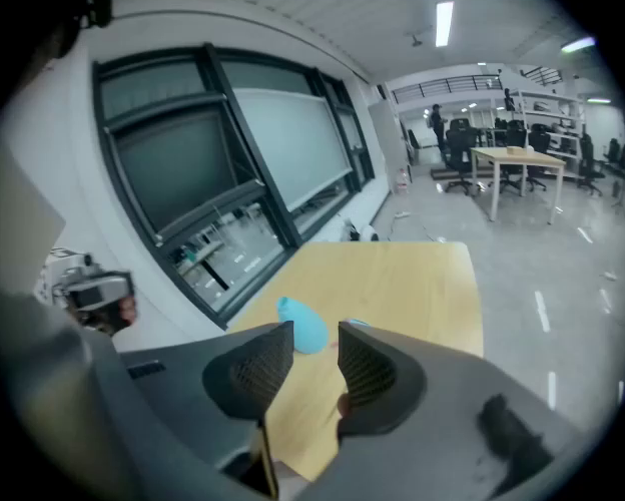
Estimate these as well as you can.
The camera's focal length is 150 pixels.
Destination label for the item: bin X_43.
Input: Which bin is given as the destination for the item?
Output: The destination given is bin X_43.
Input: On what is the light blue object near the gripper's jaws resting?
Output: The light blue object is resting on a table with a light wood-coloured top.
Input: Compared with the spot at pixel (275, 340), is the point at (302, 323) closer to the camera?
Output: No.
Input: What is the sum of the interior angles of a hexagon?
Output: The interior angles of a hexagon sum to 720 degrees.
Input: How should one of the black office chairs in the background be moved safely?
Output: It should be held by its backrest and pushed slowly across a clear stretch of floor.
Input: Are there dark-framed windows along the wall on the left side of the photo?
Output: Yes, dark-framed windows line the wall on the left.
